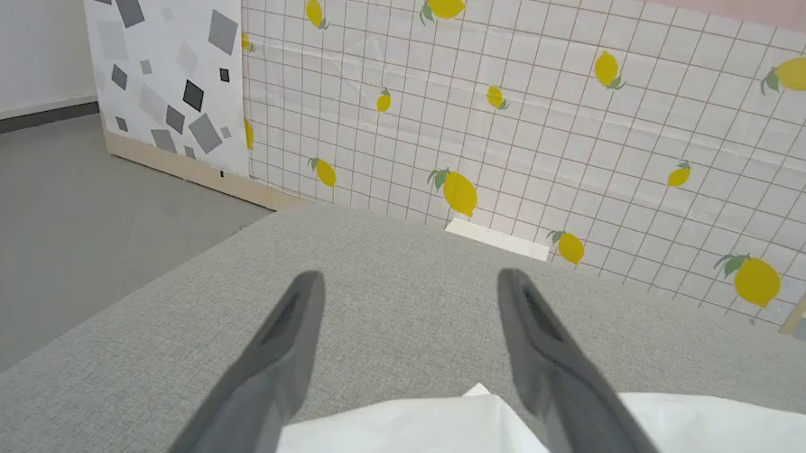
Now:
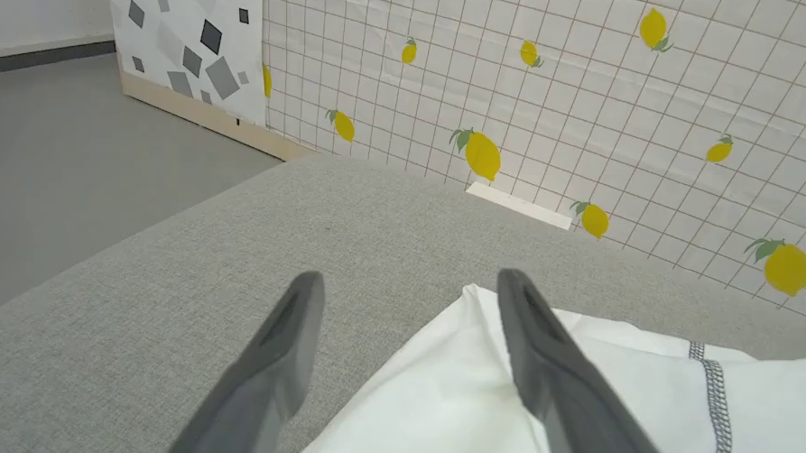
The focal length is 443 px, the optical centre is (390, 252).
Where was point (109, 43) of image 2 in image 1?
[92, 105]
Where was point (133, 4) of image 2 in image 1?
[115, 67]
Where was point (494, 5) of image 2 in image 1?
[459, 56]
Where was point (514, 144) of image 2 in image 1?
[488, 181]
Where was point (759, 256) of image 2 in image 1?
[728, 271]
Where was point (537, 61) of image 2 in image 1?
[503, 104]
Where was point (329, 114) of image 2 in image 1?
[311, 162]
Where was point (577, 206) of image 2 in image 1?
[552, 235]
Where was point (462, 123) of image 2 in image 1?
[438, 164]
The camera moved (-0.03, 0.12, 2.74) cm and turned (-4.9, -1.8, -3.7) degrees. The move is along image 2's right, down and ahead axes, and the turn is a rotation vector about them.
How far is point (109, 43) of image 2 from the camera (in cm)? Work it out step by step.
Match in image 1: (92, 105)
Lens distortion: small
Without the rotation = (92, 105) rotated by (4.9, 1.8, 3.7) degrees = (113, 46)
Parallax in x = 113 - 109 = 4 px, too small to triangulate
Depth by eye ≈ 158.8 cm
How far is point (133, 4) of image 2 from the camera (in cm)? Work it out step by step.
Match in image 1: (115, 67)
Lens distortion: small
Without the rotation = (115, 67) rotated by (4.9, 1.8, 3.7) degrees = (137, 7)
Parallax in x = 137 - 133 = 4 px, too small to triangulate
Depth by eye ≈ 114.9 cm
